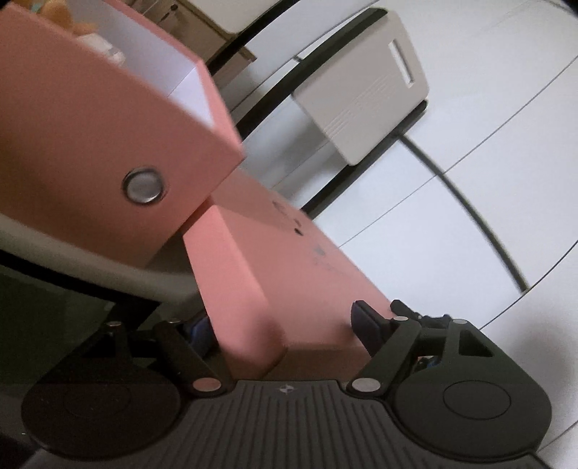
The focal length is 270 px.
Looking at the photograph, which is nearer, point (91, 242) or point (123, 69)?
point (123, 69)

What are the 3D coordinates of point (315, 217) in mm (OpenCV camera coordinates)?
(81, -71, 763)

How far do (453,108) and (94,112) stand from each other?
0.83m

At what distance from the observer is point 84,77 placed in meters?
0.08

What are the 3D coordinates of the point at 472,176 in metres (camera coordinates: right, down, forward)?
(0.451, -0.160, 0.530)

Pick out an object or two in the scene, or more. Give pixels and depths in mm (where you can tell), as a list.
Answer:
- pink lid [289, 260]
- metal eyelet [143, 185]: 132 mm
- open pink box [90, 144]: 101 mm
- white table [72, 248]: 138 mm

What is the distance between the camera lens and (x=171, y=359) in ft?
0.24

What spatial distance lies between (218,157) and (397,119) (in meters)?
0.66

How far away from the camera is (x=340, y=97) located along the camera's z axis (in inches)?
20.64

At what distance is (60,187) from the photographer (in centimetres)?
10.8

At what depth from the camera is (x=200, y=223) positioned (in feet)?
0.56

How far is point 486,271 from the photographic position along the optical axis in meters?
0.45

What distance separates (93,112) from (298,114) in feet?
3.35

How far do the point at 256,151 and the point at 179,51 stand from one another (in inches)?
29.99

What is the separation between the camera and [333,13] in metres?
1.02

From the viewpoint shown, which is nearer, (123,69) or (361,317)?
(123,69)

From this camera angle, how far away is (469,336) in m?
0.08

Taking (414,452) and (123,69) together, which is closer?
(414,452)
